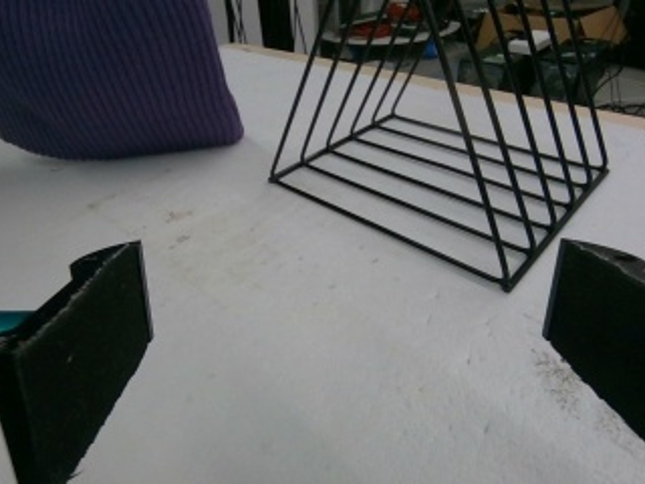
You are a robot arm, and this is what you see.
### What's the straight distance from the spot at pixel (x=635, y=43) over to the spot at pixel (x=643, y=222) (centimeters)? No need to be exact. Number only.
282

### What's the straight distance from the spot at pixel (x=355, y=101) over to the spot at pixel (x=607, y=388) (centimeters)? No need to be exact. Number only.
43

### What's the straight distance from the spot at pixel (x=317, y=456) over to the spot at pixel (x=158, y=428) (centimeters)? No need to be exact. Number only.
7

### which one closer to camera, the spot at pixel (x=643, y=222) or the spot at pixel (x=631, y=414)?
spot at pixel (x=631, y=414)

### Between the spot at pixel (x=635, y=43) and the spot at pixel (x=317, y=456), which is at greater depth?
spot at pixel (x=635, y=43)

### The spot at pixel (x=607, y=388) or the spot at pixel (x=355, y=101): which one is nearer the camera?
spot at pixel (x=607, y=388)

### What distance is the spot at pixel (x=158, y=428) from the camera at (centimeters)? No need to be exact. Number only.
18

